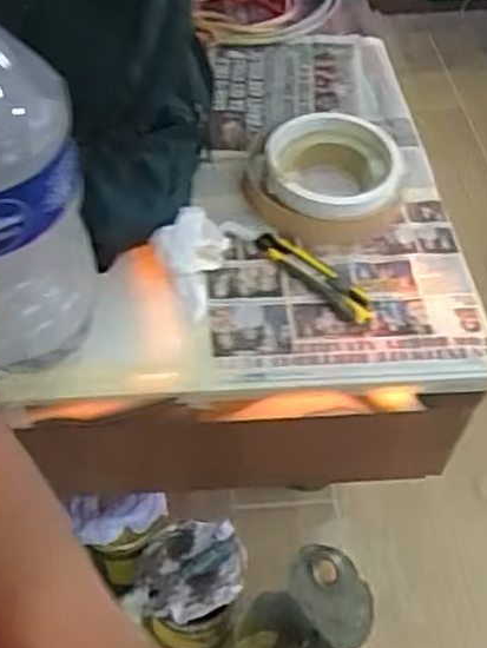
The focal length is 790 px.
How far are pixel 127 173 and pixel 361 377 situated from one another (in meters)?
0.33

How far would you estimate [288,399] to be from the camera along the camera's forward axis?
2.764 ft

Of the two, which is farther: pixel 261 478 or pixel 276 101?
pixel 276 101

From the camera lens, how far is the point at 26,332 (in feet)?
2.49

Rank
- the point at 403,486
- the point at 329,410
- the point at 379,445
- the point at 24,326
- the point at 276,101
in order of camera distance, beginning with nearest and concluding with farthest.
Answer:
the point at 24,326 < the point at 329,410 < the point at 379,445 < the point at 276,101 < the point at 403,486

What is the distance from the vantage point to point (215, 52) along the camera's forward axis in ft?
3.79

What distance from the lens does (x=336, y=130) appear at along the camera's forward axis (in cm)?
98.2

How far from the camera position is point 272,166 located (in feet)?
3.12

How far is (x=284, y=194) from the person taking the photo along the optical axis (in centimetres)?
92.0

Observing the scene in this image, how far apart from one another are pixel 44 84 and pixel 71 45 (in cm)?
46.2

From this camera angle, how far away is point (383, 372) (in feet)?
2.77

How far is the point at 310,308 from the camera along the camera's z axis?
2.896ft

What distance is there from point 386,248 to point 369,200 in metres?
0.07

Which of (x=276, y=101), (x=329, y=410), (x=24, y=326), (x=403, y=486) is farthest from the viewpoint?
(x=403, y=486)

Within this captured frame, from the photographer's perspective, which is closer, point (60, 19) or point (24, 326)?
point (24, 326)

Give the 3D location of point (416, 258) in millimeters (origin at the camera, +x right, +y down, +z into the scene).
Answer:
(200, -77, 934)

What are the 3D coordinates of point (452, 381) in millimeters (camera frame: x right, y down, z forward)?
(215, 58, 849)

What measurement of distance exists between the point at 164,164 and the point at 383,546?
1.08 metres

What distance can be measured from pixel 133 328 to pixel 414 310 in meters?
0.31

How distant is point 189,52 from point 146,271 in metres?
0.27

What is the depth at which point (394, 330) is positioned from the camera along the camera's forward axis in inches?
34.24

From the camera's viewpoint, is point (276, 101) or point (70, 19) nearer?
point (70, 19)

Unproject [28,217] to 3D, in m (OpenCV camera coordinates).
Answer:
(-0.173, -0.086, 0.627)
